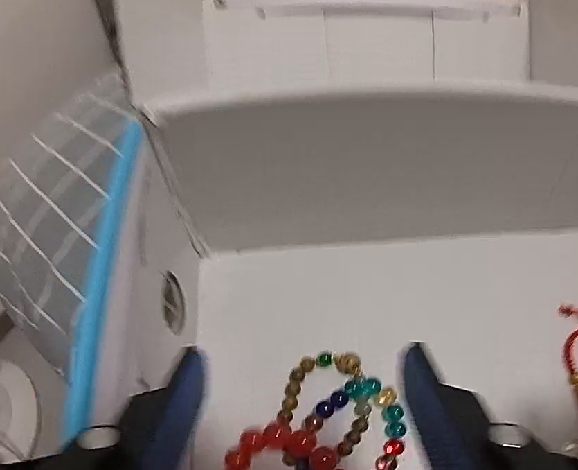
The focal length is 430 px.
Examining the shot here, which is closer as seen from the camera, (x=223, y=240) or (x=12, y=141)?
(x=223, y=240)

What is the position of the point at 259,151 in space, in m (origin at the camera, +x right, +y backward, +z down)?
(-0.015, -0.213, -0.042)

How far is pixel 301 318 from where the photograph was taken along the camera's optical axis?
251 mm

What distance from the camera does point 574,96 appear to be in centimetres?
18.5

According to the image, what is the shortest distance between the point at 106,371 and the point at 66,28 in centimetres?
81.2

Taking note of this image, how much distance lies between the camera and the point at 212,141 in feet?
0.677

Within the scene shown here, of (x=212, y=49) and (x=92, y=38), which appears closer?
(x=212, y=49)

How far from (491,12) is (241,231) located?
1.160 feet

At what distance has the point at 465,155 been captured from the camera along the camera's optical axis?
219mm

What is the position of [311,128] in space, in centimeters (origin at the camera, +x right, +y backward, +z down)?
(1.1, -20.4, -5.2)

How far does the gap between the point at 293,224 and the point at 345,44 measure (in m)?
0.224

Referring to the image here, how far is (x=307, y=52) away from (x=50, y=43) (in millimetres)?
595

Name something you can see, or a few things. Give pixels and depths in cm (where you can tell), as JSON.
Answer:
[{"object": "multicoloured bead bracelet", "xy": [391, 423]}, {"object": "open white box", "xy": [410, 166], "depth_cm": 22.5}]

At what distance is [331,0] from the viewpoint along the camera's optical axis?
371 millimetres

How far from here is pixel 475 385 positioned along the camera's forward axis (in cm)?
21.7

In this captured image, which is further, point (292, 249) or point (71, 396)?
point (292, 249)

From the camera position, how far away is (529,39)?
0.377 metres

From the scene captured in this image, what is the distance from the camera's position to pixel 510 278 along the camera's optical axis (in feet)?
0.837
